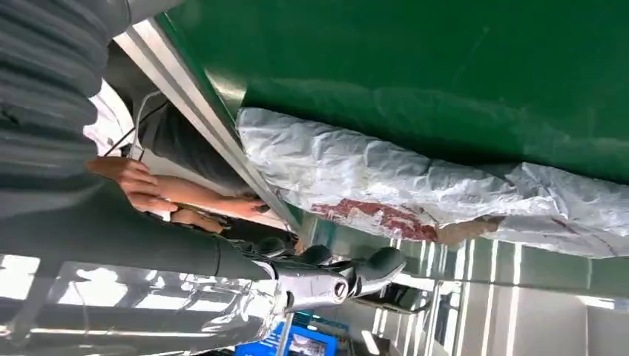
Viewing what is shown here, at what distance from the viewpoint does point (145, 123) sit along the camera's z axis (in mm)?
775
